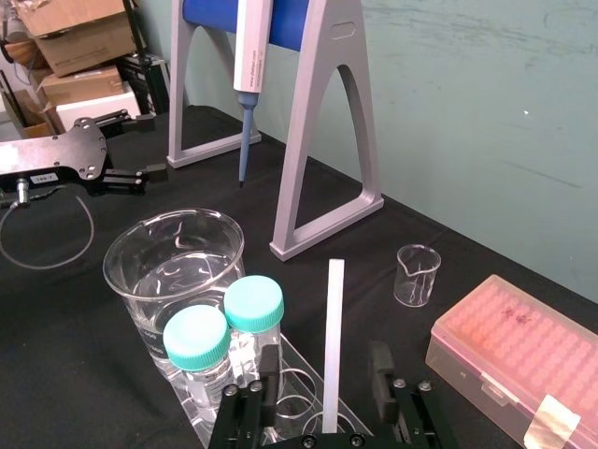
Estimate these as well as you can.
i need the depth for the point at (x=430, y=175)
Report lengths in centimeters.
76 centimeters from the camera.

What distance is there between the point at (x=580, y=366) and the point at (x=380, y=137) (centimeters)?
About 64 centimeters apart.

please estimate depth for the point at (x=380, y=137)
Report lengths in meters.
The depth is 0.81 meters.

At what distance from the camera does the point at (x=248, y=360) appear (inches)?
Estimated at 9 inches.

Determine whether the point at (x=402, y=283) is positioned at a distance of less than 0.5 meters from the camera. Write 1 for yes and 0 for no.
1

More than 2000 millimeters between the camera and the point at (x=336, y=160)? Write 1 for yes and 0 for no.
0

